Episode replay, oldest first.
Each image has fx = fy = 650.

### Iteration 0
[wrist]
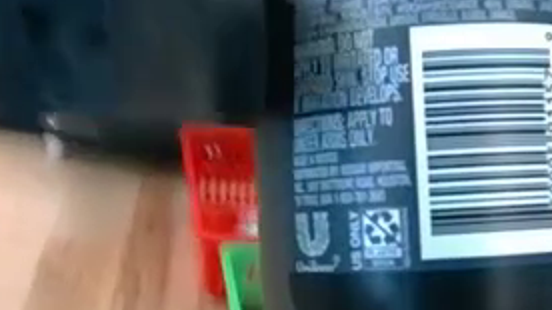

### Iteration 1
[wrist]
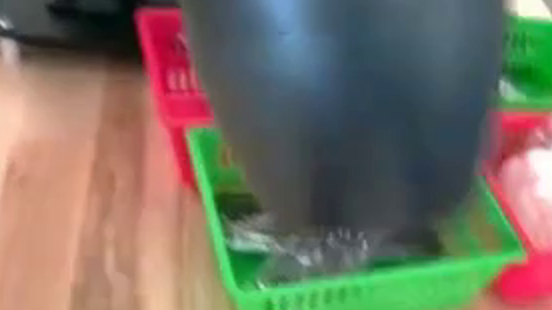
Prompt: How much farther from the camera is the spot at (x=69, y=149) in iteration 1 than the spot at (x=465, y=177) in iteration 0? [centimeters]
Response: 34.1


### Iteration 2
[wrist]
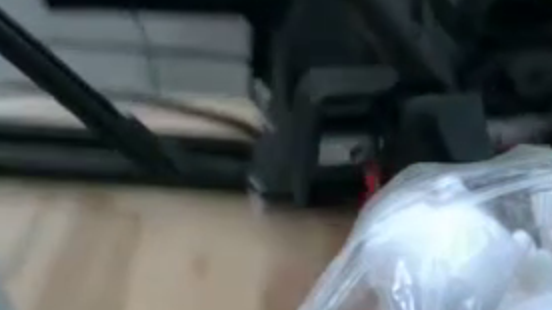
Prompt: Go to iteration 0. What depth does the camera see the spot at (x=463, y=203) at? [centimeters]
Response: 6.8

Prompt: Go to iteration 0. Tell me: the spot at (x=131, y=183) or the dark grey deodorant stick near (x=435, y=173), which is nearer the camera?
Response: dark grey deodorant stick near (x=435, y=173)

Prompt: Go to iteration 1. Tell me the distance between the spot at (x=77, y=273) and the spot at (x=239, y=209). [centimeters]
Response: 9.0

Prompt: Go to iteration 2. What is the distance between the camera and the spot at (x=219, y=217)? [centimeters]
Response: 55.7

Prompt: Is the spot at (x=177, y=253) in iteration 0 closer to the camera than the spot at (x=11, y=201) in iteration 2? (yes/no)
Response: Yes.

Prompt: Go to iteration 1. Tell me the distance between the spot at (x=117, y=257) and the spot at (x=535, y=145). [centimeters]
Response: 24.9

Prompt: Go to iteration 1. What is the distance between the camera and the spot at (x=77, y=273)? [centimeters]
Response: 34.1

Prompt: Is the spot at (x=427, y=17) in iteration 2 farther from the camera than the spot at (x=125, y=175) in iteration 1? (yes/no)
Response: No.

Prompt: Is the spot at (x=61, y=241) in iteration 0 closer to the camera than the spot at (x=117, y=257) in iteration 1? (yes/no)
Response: No.

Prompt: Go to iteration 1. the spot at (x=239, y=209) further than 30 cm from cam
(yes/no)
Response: Yes.

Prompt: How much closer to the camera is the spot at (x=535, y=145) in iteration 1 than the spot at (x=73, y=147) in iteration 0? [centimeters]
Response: 11.7

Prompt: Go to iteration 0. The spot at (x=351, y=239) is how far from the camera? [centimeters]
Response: 7.2

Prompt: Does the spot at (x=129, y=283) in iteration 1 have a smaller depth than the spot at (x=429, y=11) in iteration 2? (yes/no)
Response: No.

